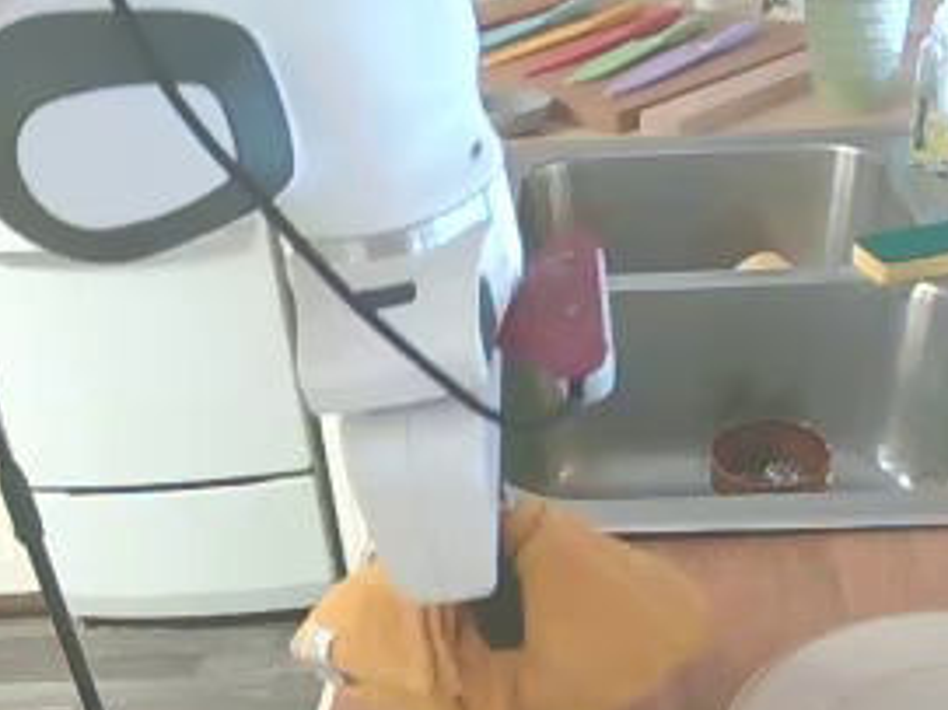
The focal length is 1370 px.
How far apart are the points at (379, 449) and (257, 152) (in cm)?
10.5
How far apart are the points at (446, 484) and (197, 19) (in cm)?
16.9
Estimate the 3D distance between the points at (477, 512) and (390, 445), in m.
0.038
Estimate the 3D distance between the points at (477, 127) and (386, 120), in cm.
4.1
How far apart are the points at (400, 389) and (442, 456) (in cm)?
2.7
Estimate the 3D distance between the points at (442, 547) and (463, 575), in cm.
1.4
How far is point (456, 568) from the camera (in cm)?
48.8
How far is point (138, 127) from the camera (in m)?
0.431
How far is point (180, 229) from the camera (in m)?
0.455
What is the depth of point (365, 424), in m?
0.472
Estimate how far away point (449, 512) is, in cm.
47.6
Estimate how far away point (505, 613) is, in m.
0.614
